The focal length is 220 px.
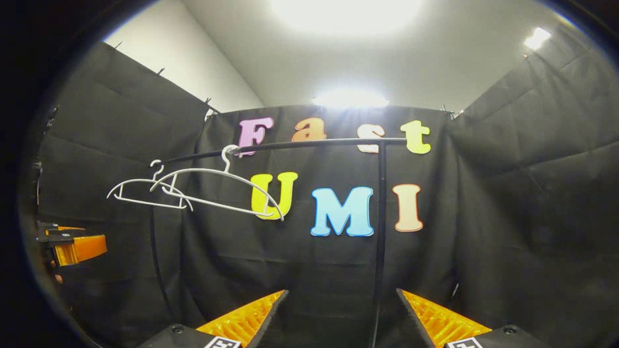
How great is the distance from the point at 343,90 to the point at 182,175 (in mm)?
2149

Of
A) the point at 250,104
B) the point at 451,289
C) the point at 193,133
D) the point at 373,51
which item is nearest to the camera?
the point at 451,289

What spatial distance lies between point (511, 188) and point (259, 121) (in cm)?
151.6

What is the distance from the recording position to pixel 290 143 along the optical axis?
1.681 ft

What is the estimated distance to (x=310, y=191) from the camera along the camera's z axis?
3.848 feet

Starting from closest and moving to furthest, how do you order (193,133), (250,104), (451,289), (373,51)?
1. (451,289)
2. (193,133)
3. (373,51)
4. (250,104)

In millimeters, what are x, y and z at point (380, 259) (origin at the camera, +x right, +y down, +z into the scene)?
(140, 195, 379)

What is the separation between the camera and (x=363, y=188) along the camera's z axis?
1.12 metres

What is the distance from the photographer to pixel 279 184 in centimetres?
122.6

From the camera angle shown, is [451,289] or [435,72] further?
[435,72]

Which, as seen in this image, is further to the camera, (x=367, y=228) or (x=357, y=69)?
(x=357, y=69)

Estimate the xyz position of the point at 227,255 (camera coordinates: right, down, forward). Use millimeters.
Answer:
(-494, 505, 1082)

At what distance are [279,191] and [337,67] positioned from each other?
6.037 feet

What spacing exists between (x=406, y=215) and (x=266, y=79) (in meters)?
2.45

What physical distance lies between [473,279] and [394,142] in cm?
82.6

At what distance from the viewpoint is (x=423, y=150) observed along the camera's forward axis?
113.5 centimetres

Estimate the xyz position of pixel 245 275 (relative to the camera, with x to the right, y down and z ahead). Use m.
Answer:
(-0.385, 0.622, 1.028)

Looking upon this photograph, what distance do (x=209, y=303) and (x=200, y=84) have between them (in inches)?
87.07

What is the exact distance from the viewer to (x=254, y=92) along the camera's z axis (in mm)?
2736

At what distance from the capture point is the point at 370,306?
871 millimetres

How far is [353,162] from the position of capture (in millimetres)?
1191

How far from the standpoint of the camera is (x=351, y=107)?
136.4cm
